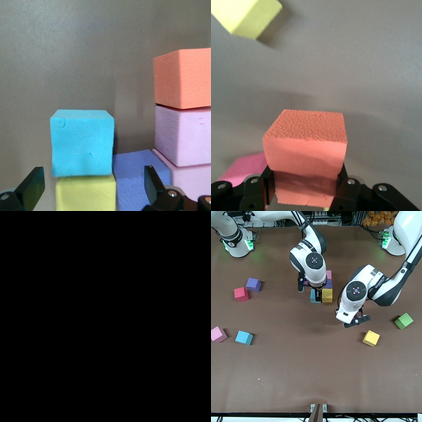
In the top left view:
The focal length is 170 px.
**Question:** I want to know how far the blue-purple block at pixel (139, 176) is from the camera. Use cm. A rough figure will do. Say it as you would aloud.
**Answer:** eighteen centimetres

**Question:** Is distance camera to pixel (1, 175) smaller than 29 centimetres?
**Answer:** yes

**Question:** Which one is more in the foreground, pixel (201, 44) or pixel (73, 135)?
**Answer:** pixel (73, 135)

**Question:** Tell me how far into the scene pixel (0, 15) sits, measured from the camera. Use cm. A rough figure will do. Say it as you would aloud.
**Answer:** nineteen centimetres

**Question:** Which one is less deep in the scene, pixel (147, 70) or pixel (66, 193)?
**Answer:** pixel (66, 193)

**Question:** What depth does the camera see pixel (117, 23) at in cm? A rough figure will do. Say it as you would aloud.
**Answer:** twenty-one centimetres

